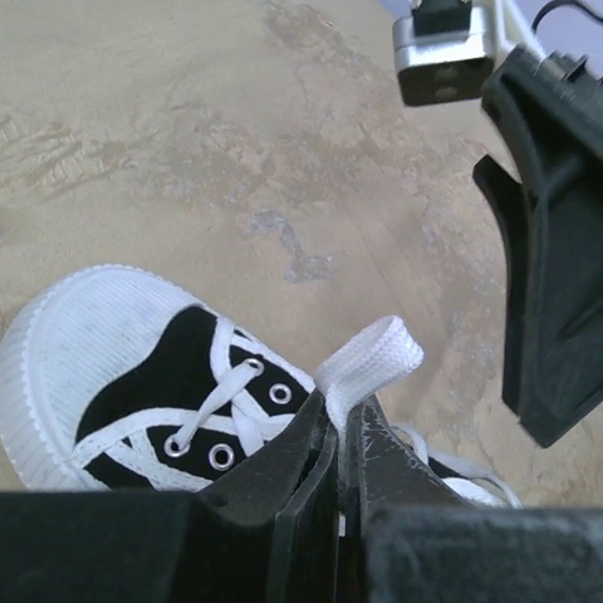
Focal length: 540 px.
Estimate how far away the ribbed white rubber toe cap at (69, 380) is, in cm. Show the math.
Physical size ~ 8.5 cm
Opposite edges: (20, 477), (128, 267)
Apparent size = sqrt((128 - 20)**2 + (477 - 267)**2) = 236 px
Depth = focal length * physical size / apparent size = 540 * 8.5 / 236 = 19.4 cm
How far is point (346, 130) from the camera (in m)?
0.411
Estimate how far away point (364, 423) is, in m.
0.109
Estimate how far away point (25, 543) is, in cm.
3.1
